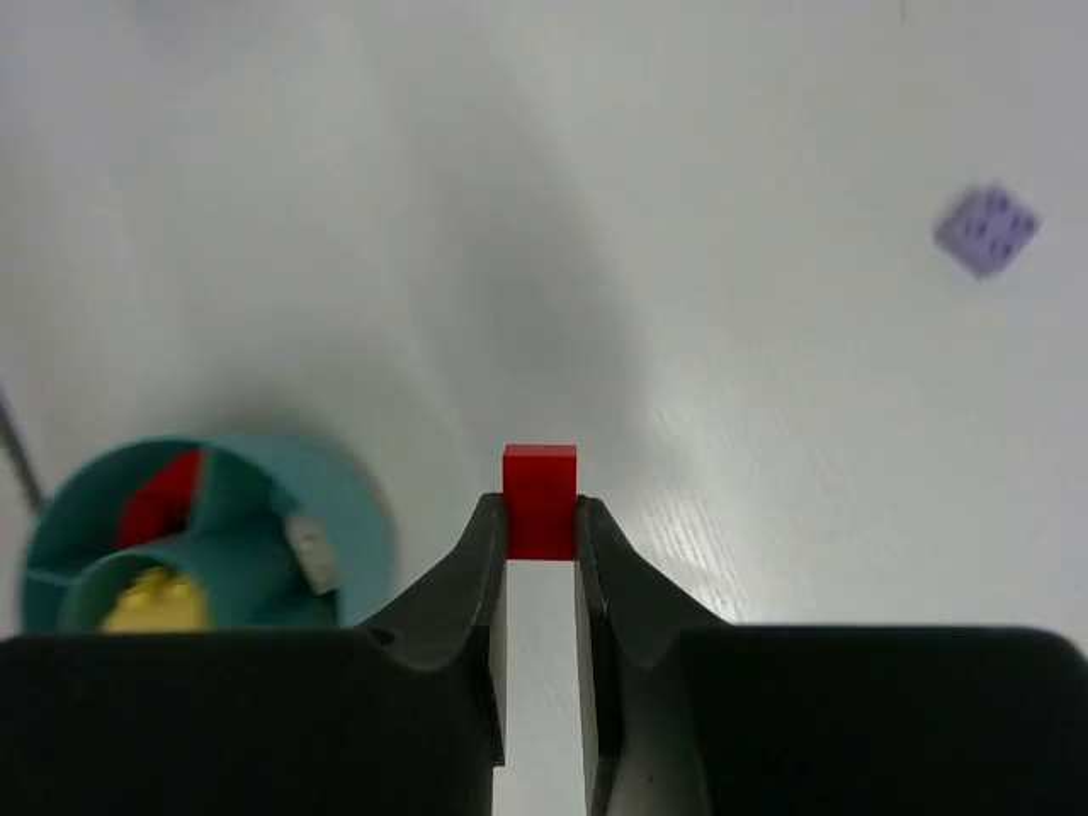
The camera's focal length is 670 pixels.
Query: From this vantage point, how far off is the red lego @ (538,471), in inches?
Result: 5.5 in
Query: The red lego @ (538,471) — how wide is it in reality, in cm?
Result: 1.5 cm
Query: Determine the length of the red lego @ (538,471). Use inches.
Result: 1.0 in
